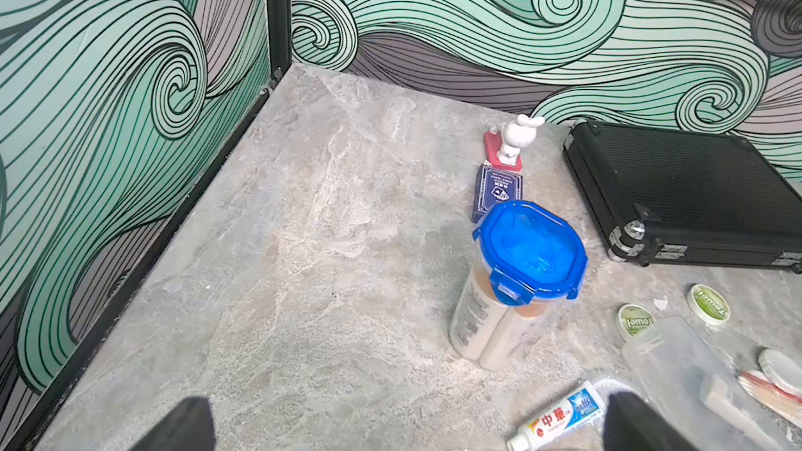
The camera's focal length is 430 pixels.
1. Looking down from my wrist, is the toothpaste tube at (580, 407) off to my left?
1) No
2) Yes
1
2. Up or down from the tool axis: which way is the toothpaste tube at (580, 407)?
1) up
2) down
2
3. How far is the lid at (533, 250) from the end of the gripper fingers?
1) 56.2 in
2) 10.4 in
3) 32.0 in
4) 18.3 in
2
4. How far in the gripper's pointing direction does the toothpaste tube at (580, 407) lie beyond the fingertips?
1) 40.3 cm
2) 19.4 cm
2
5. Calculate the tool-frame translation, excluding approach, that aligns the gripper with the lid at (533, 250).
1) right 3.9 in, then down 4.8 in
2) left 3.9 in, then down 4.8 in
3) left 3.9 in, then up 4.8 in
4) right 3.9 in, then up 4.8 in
1
